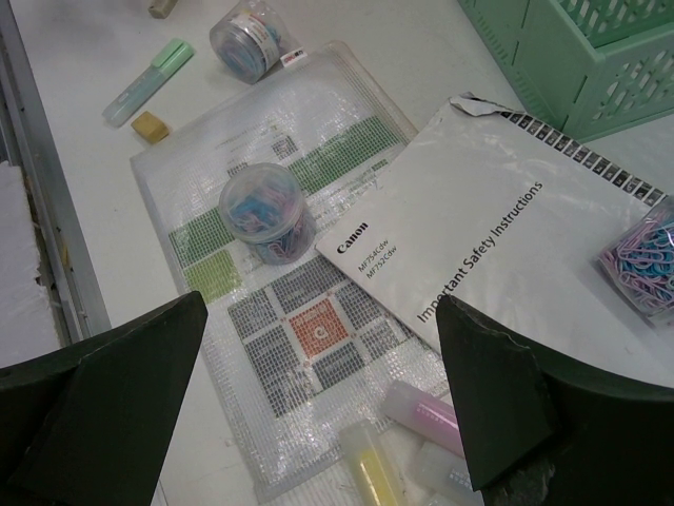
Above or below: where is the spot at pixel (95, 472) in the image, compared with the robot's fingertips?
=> below
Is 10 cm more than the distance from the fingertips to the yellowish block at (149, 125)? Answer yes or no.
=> no
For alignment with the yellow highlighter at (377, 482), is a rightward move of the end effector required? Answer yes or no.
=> yes
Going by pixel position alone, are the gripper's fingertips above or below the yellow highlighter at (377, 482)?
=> above
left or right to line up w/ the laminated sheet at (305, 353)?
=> left
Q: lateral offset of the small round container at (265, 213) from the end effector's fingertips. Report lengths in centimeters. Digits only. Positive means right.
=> -4.5
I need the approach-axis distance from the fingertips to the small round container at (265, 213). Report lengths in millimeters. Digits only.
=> 126
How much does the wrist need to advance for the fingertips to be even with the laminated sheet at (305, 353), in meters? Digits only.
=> 0.052
